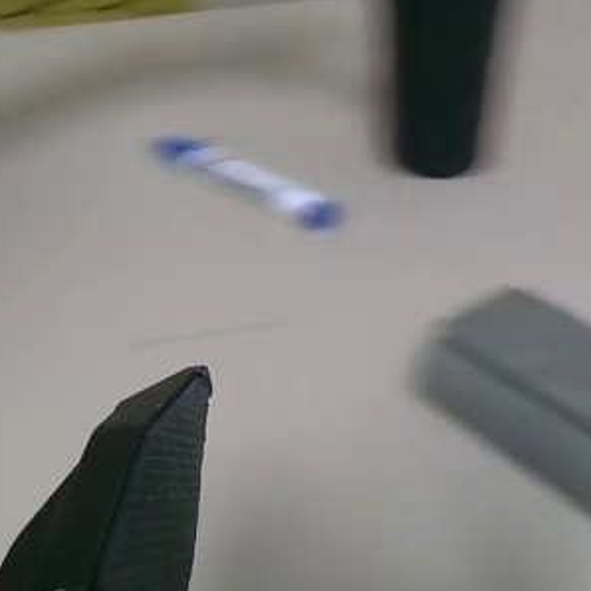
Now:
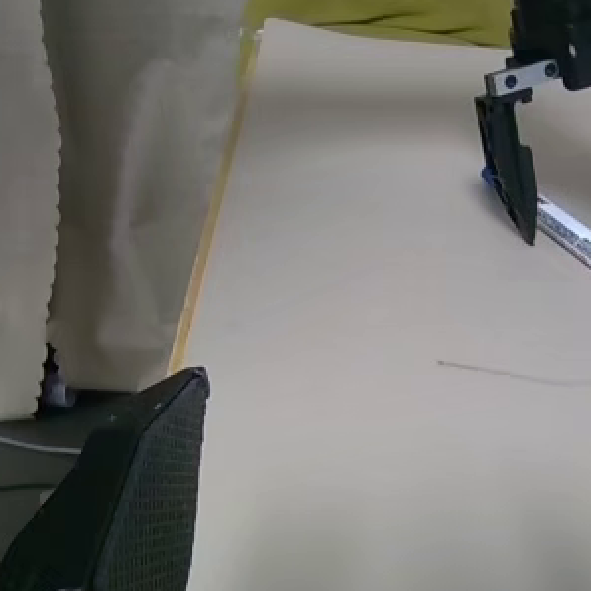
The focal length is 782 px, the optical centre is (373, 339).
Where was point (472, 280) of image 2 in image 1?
[168, 250]
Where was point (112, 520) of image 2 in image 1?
on the gripper
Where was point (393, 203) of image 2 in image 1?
[76, 195]
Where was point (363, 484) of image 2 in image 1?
hidden
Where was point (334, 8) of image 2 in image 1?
out of view
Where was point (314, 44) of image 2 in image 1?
out of view
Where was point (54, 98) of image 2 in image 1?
out of view
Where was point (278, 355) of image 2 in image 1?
out of view
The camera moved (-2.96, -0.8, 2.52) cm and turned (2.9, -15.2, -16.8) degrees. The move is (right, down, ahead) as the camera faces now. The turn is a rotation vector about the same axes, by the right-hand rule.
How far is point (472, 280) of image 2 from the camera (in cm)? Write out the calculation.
In image 1: (168, 250)
Lens distortion: small
Corrected for the turn = (168, 250) rotated by (-2.9, 15.2, 16.8) degrees = (405, 268)
Disparity in x = 405 - 472 = -67 px
Pixels from centre = 405 - 373 = 32 px
Depth = (focal length × move right - pixels from centre × move ahead) / disparity = (782 × (-2.96) - 32 × 2.52) / (-67) = (-2314.72 - 80.64) / (-67) = -2395.36 / (-67) = 35.8 cm
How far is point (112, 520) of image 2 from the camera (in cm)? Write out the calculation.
In image 1: it moves with the camera, so can't triangulate
Estimated depth ≈ 8.8 cm
